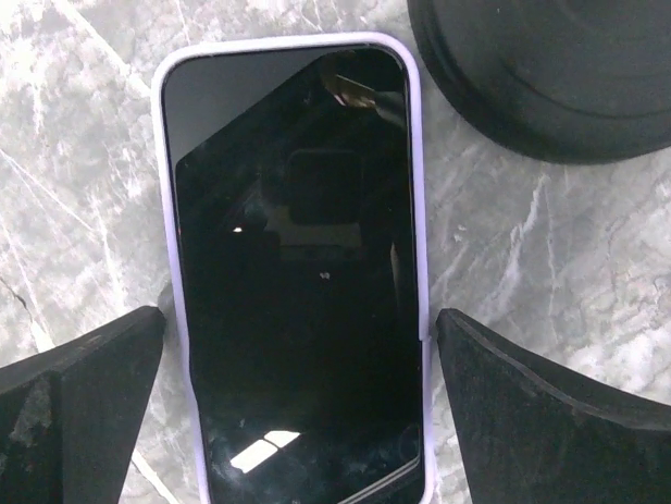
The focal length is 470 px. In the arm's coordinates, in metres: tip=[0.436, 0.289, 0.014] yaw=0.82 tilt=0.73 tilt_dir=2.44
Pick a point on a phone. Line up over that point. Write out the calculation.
Phone: pixel (296, 283)
Where the gripper would land: (297, 318)
Error right in the image: about 0.000 m
Error up in the image: about 0.011 m
Image right, in the arm's axes = (cos(yaw), sin(yaw)) = (cos(0.82), sin(0.82)) = (0.682, 0.731)
Image up, in the arm's axes = (-sin(yaw), cos(yaw)) = (-0.731, 0.682)
Move = error right * image right + error up * image up = 0.000 * (0.682, 0.731) + 0.011 * (-0.731, 0.682) = (-0.008, 0.008) m
Goal = tip + move = (0.436, 0.289) + (-0.008, 0.008) = (0.428, 0.297) m
Distance to move = sqrt((-0.008)^2 + 0.008^2) = 0.011 m
Already lined up (within 0.02 m)? 0.011 < 0.02, so yes
